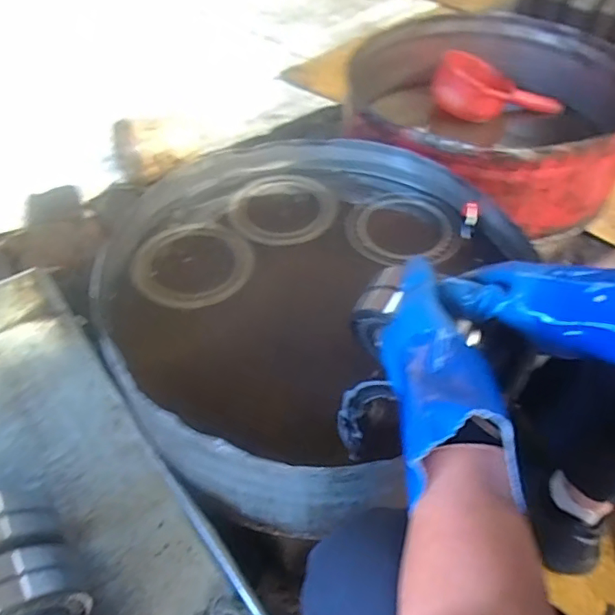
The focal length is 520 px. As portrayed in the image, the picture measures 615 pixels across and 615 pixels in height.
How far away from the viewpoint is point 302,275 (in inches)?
27.94

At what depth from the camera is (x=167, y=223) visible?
2.638ft

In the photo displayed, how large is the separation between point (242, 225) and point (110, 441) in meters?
0.38

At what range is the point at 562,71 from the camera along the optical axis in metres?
1.09

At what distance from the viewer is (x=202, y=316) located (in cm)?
69.0

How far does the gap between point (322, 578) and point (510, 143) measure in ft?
3.61

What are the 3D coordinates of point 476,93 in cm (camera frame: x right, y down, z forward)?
(34.6, -44.0, 106.3)

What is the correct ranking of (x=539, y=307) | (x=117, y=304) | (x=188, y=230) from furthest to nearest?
(x=188, y=230), (x=117, y=304), (x=539, y=307)

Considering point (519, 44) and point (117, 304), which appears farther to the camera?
point (519, 44)

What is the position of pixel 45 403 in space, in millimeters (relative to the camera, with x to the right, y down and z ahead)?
(-401, 147, 793)

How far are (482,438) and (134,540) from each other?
0.53 meters

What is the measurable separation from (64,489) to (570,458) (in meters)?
0.68

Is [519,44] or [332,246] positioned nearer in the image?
[332,246]

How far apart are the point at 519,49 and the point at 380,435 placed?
944 mm

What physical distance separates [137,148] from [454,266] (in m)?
0.85

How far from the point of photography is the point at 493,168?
0.81m

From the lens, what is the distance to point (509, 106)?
3.640 feet

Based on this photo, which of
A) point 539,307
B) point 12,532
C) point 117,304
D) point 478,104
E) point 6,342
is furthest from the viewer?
point 478,104

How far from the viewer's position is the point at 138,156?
124.1 cm

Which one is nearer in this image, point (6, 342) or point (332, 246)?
point (332, 246)

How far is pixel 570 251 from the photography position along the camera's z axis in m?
1.15

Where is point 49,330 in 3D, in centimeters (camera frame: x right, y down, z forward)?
(-43.9, 3.9, 88.3)

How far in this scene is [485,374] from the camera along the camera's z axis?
371 millimetres
